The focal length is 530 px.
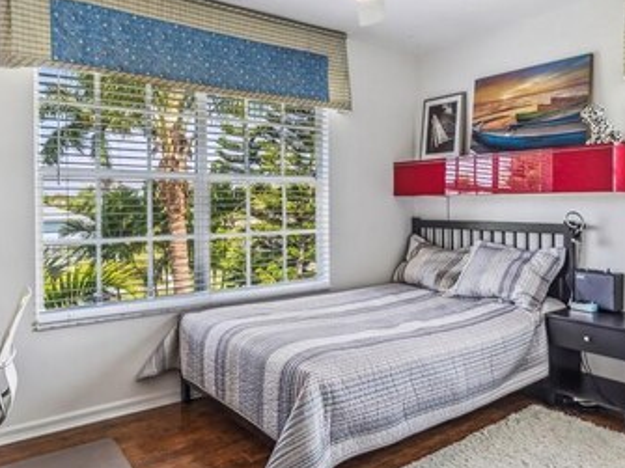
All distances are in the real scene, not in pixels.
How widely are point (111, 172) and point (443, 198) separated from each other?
2.49 m

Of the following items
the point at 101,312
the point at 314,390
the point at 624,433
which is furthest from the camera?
the point at 101,312

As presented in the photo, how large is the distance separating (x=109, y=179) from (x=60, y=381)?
1.14 meters

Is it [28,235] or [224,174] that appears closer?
[28,235]

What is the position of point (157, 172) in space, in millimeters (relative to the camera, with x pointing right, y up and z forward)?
(-936, 391, 3408)

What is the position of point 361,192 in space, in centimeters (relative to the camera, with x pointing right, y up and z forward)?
(41, 33, 422)

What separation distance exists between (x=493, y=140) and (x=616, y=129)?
891mm

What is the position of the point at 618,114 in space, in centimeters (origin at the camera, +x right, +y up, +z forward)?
(188, 73, 305)

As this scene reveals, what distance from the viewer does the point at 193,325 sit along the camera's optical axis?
319 cm

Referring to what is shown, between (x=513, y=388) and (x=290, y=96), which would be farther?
(x=290, y=96)

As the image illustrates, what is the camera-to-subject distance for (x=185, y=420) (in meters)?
3.20

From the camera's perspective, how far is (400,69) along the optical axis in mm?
4385

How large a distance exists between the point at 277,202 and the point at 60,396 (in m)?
1.74

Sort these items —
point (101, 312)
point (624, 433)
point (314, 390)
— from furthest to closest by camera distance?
1. point (101, 312)
2. point (624, 433)
3. point (314, 390)

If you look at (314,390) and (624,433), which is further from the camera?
(624,433)

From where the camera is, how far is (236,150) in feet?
12.1

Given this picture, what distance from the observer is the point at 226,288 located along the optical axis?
12.2 ft

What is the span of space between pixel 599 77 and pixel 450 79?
129 centimetres

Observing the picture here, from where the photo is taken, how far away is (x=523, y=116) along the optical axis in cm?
356

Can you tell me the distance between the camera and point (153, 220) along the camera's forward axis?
3.43 metres

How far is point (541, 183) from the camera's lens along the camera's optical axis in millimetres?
3290

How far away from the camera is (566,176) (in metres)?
3.15

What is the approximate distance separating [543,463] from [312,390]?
120 cm
